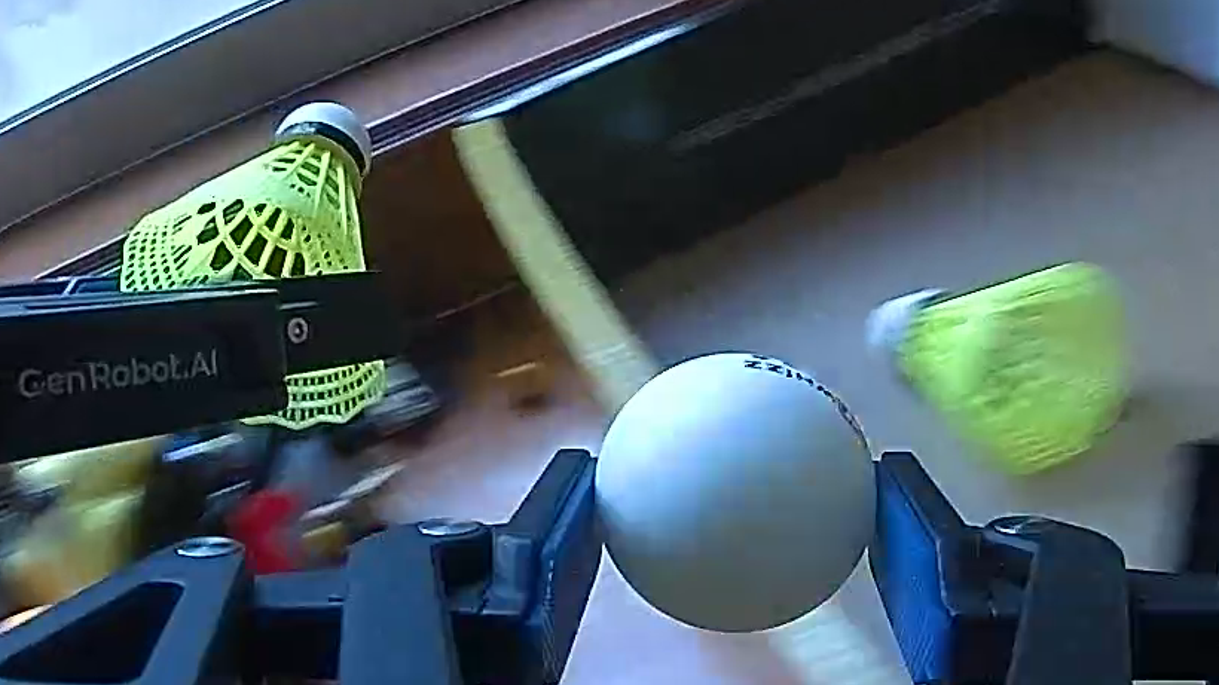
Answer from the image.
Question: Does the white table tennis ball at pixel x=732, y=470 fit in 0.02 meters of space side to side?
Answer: no

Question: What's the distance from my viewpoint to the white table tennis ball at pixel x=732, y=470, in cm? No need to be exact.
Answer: 12 centimeters from the camera.

